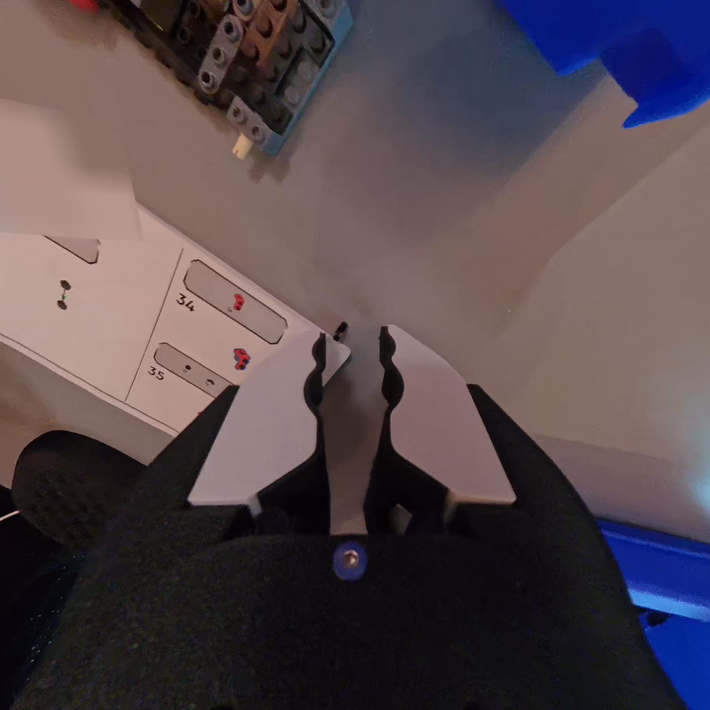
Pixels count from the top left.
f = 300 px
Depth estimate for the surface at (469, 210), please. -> From the lens, the surface at (469, 210) is about 12.1 cm away.
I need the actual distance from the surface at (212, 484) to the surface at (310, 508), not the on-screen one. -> The segment joining the surface at (212, 484) and the surface at (310, 508) has a length of 16.7 cm.
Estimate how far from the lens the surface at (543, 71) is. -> The range from the camera to the surface at (543, 71) is 10.0 cm.
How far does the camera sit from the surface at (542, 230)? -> The surface at (542, 230) has a depth from the camera of 12.1 cm.
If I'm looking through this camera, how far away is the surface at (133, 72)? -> From where the picture was taken, the surface at (133, 72) is about 11.4 cm away.
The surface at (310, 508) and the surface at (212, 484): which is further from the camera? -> When the surface at (310, 508) and the surface at (212, 484) are compared by camera distance, the farther is the surface at (310, 508).
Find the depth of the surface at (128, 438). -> The estimated depth of the surface at (128, 438) from the camera is 21.0 cm.
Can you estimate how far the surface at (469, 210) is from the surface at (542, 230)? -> The distance from the surface at (542, 230) to the surface at (469, 210) is 3.1 cm.
